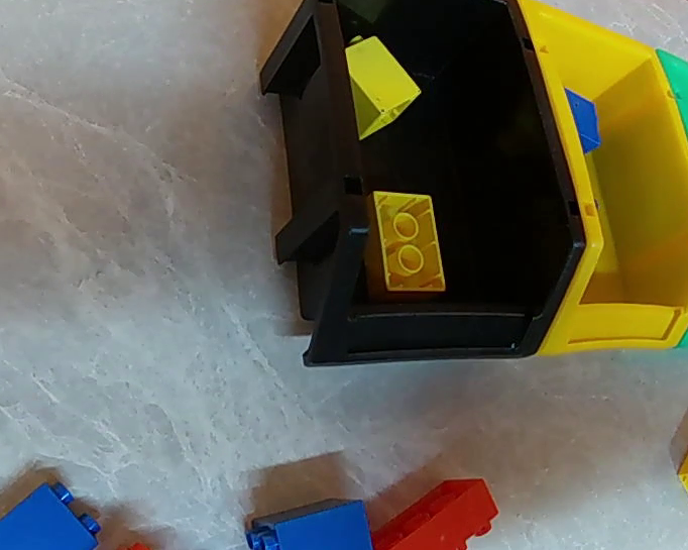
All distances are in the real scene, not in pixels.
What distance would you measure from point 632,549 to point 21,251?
372mm

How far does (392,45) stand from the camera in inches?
13.76

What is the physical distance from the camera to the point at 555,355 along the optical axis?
366 mm

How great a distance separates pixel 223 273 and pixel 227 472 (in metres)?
0.087

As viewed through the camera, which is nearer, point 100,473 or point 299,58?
point 100,473

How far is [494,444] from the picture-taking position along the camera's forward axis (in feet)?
1.092

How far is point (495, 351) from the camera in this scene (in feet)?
1.018

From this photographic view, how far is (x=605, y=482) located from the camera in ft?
1.180

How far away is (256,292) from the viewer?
0.303 metres

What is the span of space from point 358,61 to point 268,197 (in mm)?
82

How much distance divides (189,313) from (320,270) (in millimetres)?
59

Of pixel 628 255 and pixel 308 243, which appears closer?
pixel 308 243

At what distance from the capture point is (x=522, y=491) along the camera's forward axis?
33.3cm

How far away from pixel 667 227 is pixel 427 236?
16.3 centimetres

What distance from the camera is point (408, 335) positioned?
11.19 inches

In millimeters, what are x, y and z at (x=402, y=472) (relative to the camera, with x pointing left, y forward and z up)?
(-29, 307, -91)

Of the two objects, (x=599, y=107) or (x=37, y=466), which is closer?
(x=37, y=466)

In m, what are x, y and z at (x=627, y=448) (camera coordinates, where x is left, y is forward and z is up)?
(-0.176, 0.374, -0.101)

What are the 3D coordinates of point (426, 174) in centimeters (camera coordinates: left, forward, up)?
(-4.5, 36.0, 5.3)

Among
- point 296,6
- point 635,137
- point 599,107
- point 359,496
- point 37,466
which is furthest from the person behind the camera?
point 599,107

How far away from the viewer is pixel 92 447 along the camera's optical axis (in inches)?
9.97

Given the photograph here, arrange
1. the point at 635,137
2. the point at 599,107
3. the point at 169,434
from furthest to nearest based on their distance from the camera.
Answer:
the point at 599,107 > the point at 635,137 > the point at 169,434

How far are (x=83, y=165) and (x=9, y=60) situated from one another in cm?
6.9
